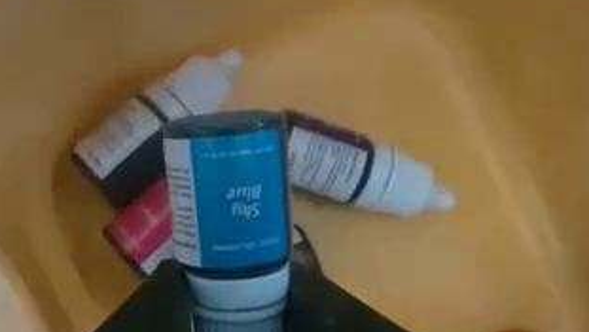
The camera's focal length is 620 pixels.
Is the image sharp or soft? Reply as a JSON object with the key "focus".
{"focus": "soft"}
In terms of distance to the camera, which is greater: point (400, 107) or point (72, 298)?
Of point (400, 107) and point (72, 298), the more distant from the viewpoint is point (400, 107).
How far is the blue-labelled food coloring bottle at (226, 200) from me, looking through this camera?
The range from the camera to the blue-labelled food coloring bottle at (226, 200) is 3.6 inches.
Find out if the yellow bin at (2, 48) is farther than 8 inches from the camera
(yes/no)
no
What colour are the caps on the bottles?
White
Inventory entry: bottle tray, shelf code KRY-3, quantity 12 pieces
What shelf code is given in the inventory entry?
KRY-3
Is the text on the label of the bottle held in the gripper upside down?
Yes, it is
